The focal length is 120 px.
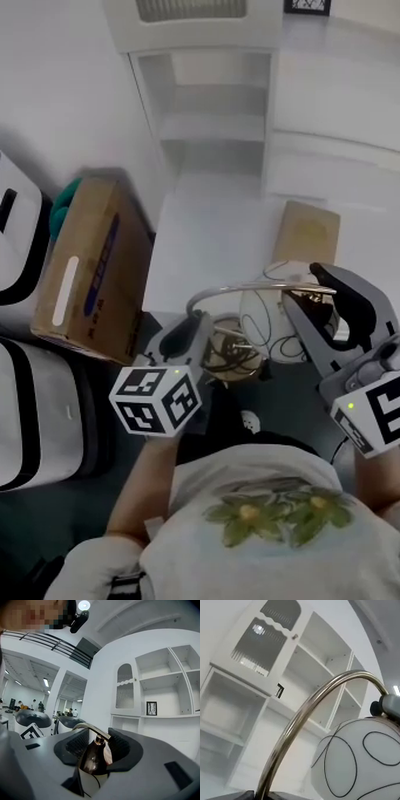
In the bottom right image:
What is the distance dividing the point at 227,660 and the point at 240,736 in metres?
0.41

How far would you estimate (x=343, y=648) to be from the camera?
980 mm

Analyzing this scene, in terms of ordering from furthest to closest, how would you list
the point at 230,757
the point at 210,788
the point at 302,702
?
the point at 302,702 → the point at 230,757 → the point at 210,788

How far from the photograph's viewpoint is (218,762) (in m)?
0.56

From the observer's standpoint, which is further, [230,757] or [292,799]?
[230,757]

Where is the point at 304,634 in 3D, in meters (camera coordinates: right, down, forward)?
(0.055, -0.518, 0.981)

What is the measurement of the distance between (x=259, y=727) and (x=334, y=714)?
0.49 metres

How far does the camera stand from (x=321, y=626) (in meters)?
0.87

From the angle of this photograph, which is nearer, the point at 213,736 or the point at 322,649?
the point at 213,736

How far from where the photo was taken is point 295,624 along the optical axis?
66.1cm

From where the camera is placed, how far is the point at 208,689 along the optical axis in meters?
0.49

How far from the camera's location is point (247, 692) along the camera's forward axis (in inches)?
22.61

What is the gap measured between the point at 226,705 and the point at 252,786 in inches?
23.70

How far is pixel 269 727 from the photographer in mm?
803

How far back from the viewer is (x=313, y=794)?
83.7 cm

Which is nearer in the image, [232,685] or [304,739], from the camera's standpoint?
[232,685]

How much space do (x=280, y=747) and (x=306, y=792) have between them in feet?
3.58

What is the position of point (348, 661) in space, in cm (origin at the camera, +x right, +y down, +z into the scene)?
(36.1, -28.4, 94.0)

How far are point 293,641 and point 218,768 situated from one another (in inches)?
33.32

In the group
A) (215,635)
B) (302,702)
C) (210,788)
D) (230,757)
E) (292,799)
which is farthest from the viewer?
(302,702)

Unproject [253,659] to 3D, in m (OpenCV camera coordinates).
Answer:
(-0.192, -0.187, 0.516)

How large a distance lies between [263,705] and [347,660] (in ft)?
2.42

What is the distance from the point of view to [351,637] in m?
1.50
